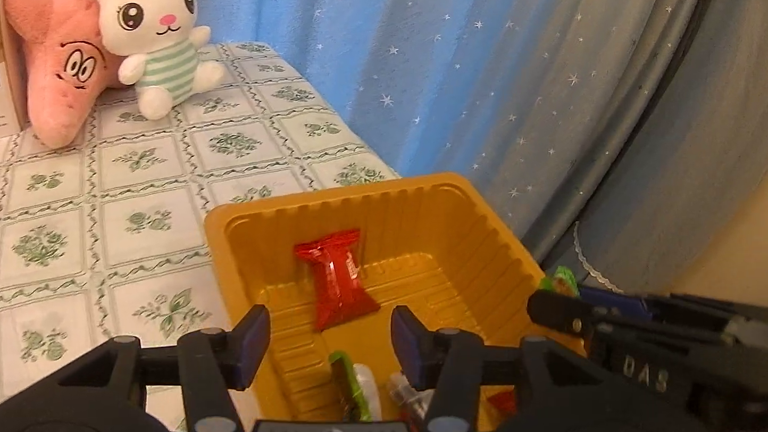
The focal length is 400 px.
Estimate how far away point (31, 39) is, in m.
0.313
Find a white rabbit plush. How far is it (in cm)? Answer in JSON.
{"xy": [149, 14], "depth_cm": 34.1}
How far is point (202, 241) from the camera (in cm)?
30.8
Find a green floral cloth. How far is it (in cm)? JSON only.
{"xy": [48, 254], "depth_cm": 26.2}
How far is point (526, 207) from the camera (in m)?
1.071
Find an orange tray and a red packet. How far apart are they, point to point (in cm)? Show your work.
Orange tray: at (435, 251), depth ≈ 34.3 cm
Red packet: at (343, 299), depth ≈ 27.0 cm
Difference across the image ≈ 8.7 cm
Depth difference = 34.3 - 27.0 = 7.3 cm
Distance = √(difference across the image² + depth difference²) = √(8.7² + 7.3²) = 11.4 cm
